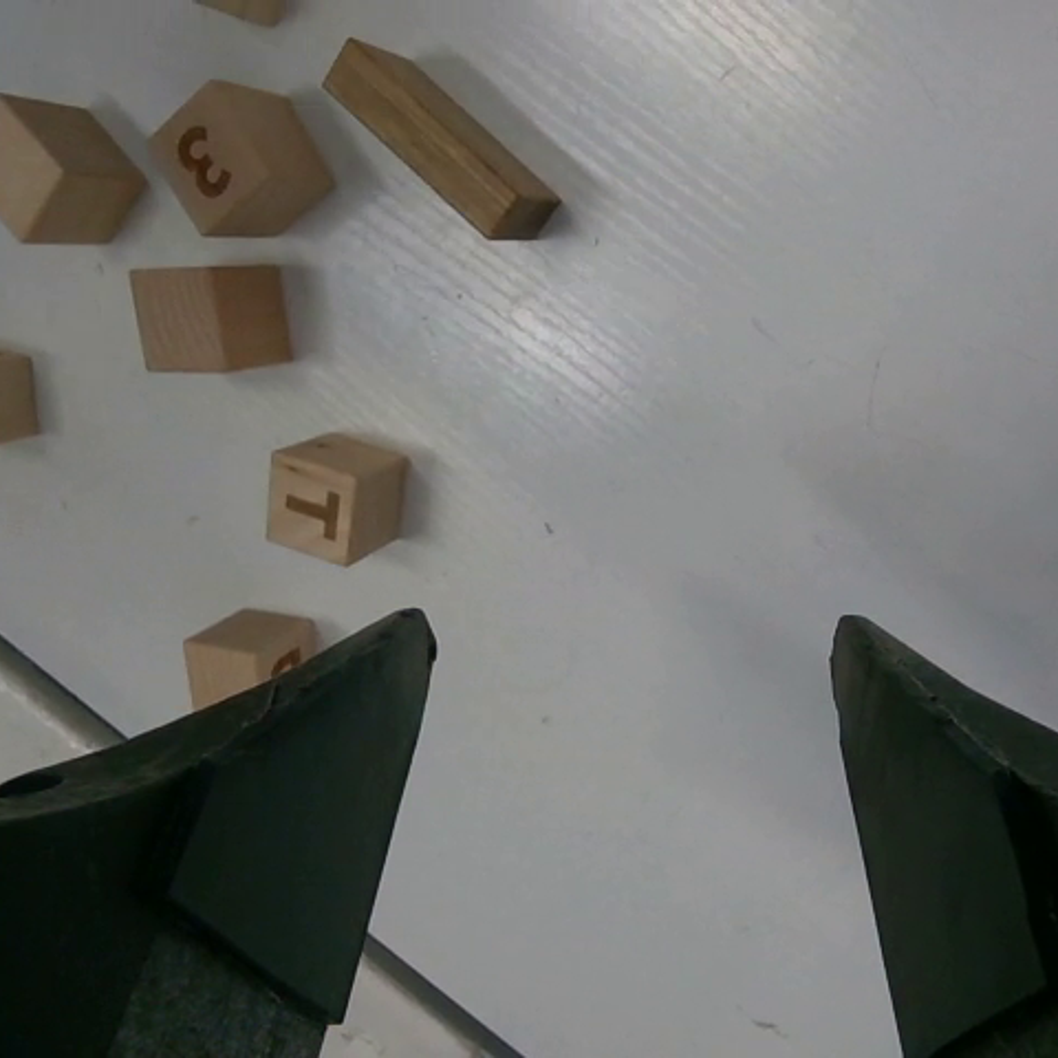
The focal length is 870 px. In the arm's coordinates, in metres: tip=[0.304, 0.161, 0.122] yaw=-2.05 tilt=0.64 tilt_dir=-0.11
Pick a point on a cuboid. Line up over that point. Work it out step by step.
Cuboid: pixel (441, 137)
Where the gripper would land: (745, 484)
Error right in the picture ~ -0.073 m
Error up in the picture ~ 0.092 m
Picture right, in the arm's axes = (cos(yaw), sin(yaw)) = (cos(-2.05), sin(-2.05)) = (-0.461, -0.887)
Picture up, in the arm's axes = (-sin(yaw), cos(yaw)) = (0.887, -0.461)
Move = error right * picture right + error up * picture up = -0.073 * (-0.461, -0.887) + 0.092 * (0.887, -0.461) = (0.115, 0.022) m
Target = tip + move = (0.304, 0.161) + (0.115, 0.022) = (0.419, 0.183) m
Distance to move = sqrt(0.115**2 + 0.022**2) = 0.117 m
Lined up to begin with (within 0.02 m)? 0.117 >= 0.02, so no
